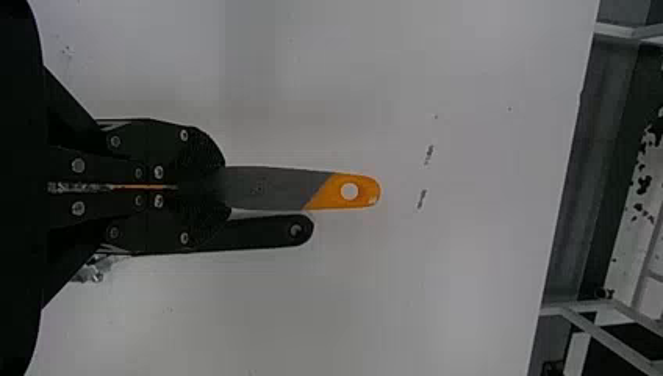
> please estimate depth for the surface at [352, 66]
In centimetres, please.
24.2 cm
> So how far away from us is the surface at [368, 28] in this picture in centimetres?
23.8 cm
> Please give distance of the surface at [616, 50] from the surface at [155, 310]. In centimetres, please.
152.7 cm
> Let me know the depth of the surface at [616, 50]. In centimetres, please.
114.7 cm
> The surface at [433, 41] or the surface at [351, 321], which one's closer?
The surface at [433, 41]
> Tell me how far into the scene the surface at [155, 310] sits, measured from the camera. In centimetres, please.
25.3 cm
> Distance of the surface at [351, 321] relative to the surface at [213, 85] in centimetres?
21.8 cm
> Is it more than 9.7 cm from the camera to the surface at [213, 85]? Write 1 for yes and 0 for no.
1
